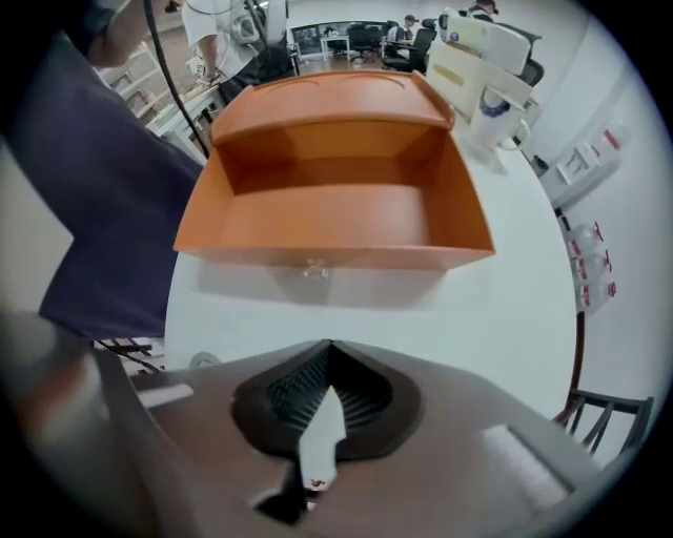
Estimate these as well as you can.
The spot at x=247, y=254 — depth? Approximately 11 centimetres.
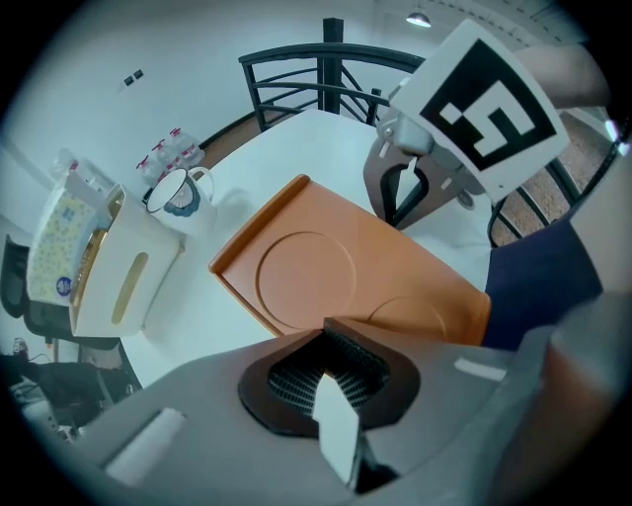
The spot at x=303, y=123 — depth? Approximately 32 centimetres.
